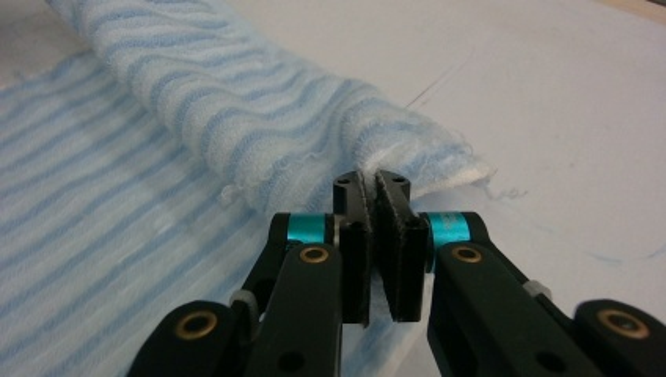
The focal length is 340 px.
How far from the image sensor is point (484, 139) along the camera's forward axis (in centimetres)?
18.1

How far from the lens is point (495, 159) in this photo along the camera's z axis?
0.568ft

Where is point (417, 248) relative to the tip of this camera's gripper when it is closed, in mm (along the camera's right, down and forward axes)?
(10, 7, -35)

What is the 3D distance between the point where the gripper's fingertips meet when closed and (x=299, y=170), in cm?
3.4

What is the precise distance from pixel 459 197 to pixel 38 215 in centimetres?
19.7

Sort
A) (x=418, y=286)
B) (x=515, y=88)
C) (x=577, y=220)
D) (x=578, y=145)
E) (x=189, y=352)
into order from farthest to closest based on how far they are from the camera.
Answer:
(x=515, y=88), (x=578, y=145), (x=577, y=220), (x=418, y=286), (x=189, y=352)

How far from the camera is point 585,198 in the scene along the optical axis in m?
0.160

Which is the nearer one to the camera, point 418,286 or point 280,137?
point 418,286

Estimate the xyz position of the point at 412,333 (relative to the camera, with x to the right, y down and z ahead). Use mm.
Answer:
(29, 52, 122)

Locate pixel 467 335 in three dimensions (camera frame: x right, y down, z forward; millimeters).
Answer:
(23, 25, 57)

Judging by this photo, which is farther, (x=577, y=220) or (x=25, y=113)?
(x=25, y=113)

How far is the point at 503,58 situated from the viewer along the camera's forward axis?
8.50 inches

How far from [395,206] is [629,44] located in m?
0.246

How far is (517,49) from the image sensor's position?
22.1 centimetres

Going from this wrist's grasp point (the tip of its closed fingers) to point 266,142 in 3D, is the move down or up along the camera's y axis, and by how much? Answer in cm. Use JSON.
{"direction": "up", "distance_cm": 2.6}

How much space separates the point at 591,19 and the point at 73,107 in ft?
1.118

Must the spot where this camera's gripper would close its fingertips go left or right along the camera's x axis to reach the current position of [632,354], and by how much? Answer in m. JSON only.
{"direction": "right", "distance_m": 0.034}

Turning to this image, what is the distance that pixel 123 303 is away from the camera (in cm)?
13.6

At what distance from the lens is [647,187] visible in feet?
0.536

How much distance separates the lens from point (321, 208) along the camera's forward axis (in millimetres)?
124

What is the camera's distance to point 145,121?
187mm

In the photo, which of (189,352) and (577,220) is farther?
(577,220)

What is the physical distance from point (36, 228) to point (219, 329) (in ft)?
0.506

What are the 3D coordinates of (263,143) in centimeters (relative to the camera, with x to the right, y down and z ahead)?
(-3.0, -1.9, 14.5)

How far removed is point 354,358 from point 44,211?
0.156 meters

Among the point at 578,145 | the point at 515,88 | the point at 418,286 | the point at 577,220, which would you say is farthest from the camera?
the point at 515,88
